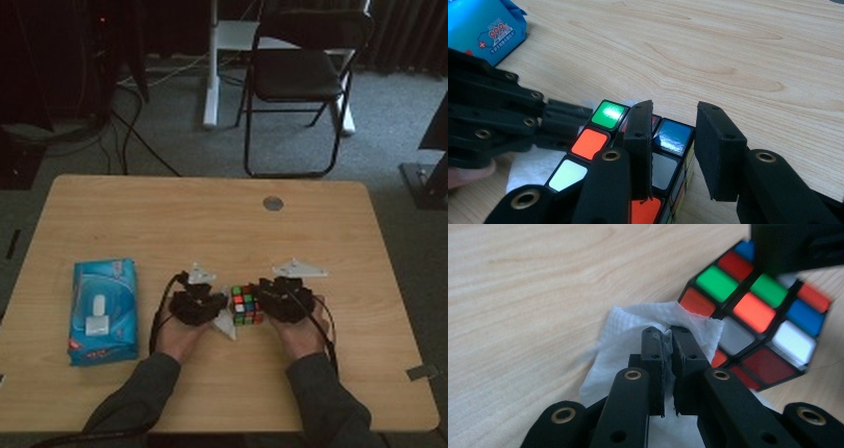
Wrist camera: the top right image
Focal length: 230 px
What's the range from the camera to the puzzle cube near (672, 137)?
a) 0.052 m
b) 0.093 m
b
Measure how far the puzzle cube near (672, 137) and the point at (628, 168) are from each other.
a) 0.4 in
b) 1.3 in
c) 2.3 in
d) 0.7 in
b
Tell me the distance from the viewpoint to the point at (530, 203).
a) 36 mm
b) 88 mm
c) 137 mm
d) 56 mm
d
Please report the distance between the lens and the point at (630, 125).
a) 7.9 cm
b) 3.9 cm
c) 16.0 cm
a
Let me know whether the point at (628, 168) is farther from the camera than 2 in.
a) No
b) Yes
b
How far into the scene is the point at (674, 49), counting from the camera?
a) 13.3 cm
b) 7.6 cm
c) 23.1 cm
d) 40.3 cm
c
